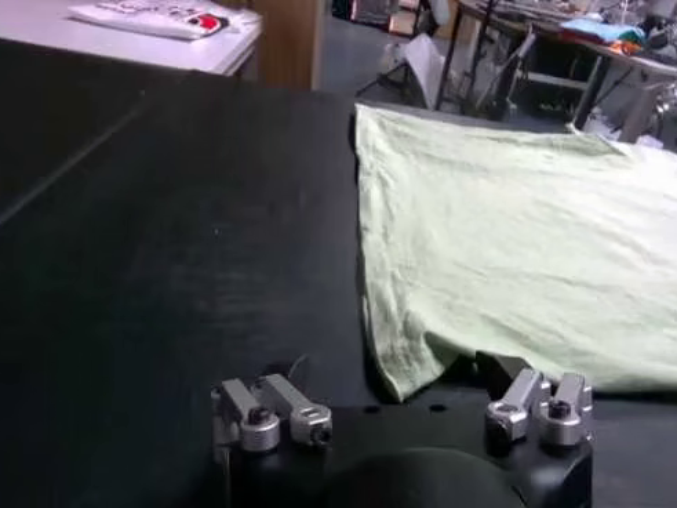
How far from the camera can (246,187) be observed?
393 millimetres

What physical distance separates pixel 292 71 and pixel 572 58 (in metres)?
3.418

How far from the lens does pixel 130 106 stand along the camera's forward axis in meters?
0.499

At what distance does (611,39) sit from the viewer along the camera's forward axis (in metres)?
1.633

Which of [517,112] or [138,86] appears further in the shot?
[517,112]

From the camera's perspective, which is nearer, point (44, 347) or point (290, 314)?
point (44, 347)

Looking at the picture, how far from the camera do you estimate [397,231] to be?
36.1 cm

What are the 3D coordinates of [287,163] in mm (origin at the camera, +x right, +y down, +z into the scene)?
(-48, -87, 442)

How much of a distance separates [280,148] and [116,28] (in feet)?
1.628

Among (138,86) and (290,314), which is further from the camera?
(138,86)

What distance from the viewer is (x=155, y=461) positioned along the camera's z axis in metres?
0.191

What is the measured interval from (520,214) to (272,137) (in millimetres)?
266

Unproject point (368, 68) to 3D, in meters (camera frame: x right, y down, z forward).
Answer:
(0.282, -1.695, 4.133)

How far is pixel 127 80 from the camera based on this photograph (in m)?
0.563

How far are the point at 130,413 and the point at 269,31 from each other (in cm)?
111.8

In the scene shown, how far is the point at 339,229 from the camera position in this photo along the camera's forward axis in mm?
357

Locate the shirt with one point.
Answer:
(570, 247)

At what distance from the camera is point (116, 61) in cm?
61.3
